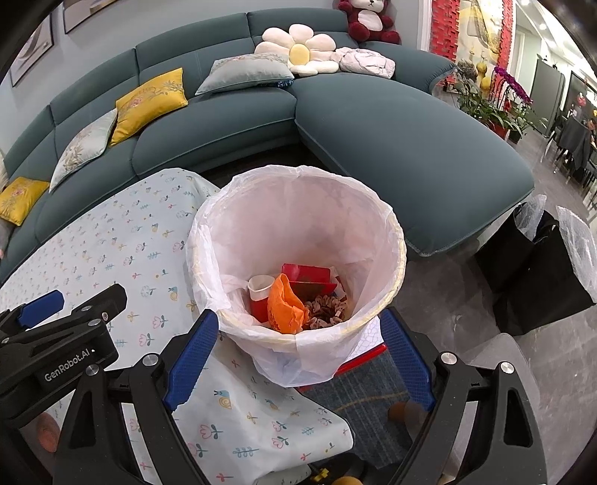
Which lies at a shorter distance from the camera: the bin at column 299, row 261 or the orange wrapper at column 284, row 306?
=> the orange wrapper
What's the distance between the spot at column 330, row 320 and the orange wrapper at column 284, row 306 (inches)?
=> 4.4 in
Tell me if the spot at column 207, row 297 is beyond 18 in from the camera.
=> no
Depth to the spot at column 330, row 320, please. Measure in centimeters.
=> 35.2 cm
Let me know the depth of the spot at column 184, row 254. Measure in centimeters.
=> 27.9 cm
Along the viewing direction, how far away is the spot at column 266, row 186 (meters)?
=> 0.328 m
